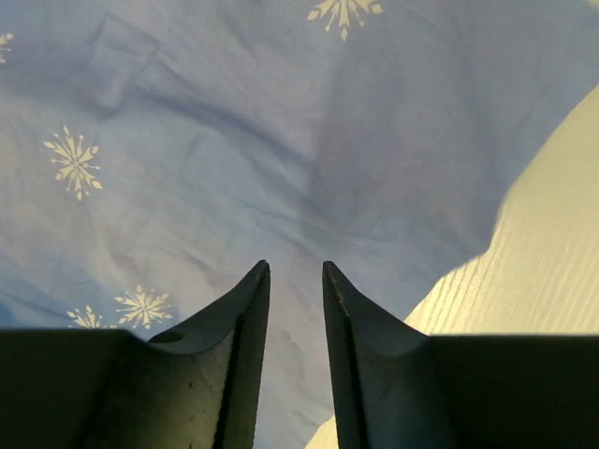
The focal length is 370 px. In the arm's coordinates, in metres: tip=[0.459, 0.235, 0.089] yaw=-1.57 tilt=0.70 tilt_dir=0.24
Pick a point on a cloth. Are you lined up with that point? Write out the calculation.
Cloth: pixel (188, 140)
Where the gripper would land if lowered vertically: (317, 234)
Error right in the image: about -0.072 m
Error up in the image: about 0.052 m
Image right, in the arm's axes = (cos(yaw), sin(yaw)) = (cos(-1.57), sin(-1.57)) = (0.001, -1.000)
Image up, in the arm's axes = (-sin(yaw), cos(yaw)) = (1.000, 0.001)
Move = error right * image right + error up * image up = -0.072 * (0.001, -1.000) + 0.052 * (1.000, 0.001) = (0.052, 0.072) m
Goal = tip + move = (0.459, 0.235) + (0.052, 0.072) = (0.511, 0.307) m
Distance to move = sqrt(0.052^2 + 0.072^2) = 0.089 m
Lined up (within 0.02 m)? 0.089 >= 0.02, so no
